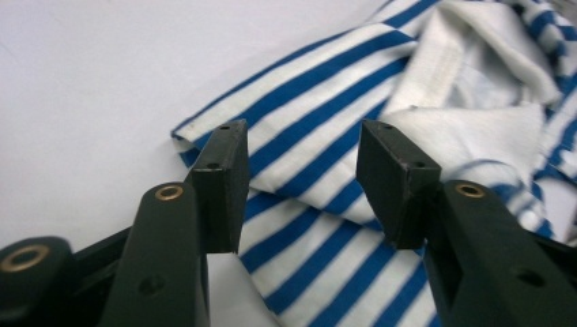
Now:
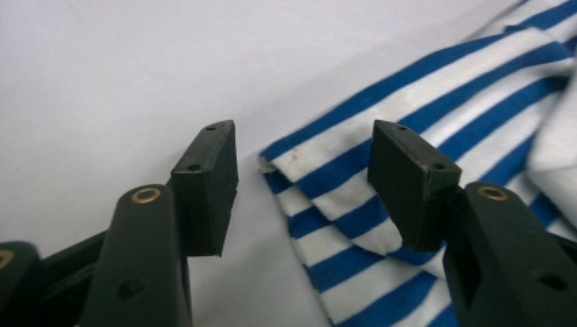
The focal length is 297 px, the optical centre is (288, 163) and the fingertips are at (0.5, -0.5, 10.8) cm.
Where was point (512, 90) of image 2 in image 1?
[374, 68]
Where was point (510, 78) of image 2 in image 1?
[369, 59]
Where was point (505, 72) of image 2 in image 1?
[362, 54]
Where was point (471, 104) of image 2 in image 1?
[341, 80]
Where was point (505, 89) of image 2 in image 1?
[367, 67]
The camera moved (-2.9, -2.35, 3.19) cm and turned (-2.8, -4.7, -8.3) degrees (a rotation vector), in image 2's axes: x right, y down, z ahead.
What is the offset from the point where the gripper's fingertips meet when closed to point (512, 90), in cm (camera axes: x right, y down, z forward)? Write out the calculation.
In image 1: (374, 68)
Lens distortion: small
Without the rotation = (374, 68) rotated by (2.8, 4.7, 8.3) degrees = (417, 65)
Shift in x = 417 - 512 = -95 px
Pixels from centre = 417 - 288 = 129 px
Depth = (focal length × move right - pixels from centre × move ahead) / shift = (297 × (-2.9) - 129 × 3.19) / (-95) = (-861.3 - 411.51) / (-95) = -1272.81 / (-95) = 13.4 cm
Right of the camera = (x - centre x) × depth / focal length = (512 - 288) × 13.4 / 297 = 10.1 cm
Down from the camera = (y - centre y) × depth / focal length = (90 - 163) × 13.4 / 297 = -3.3 cm
Offset = (right, down, depth) - fingertips = (10.1, -3.3, 13.4) - (0.5, -0.5, 10.8) = (9.6, -2.8, 2.6) cm
Would the fingertips close on that exact spot? no
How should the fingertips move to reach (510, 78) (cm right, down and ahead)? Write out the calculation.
In image 1: (369, 59)
Lens distortion: small
Without the rotation = (369, 59) rotated by (2.8, 4.7, 8.3) degrees = (414, 54)
Shift in x = 414 - 510 = -96 px
Pixels from centre = 414 - 288 = 126 px
Depth = (focal length × move right - pixels from centre × move ahead) / shift = (297 × (-2.9) - 126 × 3.19) / (-96) = (-861.3 - 401.94) / (-96) = -1263.24 / (-96) = 13.2 cm
Right of the camera = (x - centre x) × depth / focal length = (510 - 288) × 13.2 / 297 = 9.9 cm
Down from the camera = (y - centre y) × depth / focal length = (78 - 163) × 13.2 / 297 = -3.8 cm
Offset = (right, down, depth) - fingertips = (9.9, -3.8, 13.2) - (0.5, -0.5, 10.8) = (9.4, -3.3, 2.4) cm
Would the fingertips close on that exact spot? no
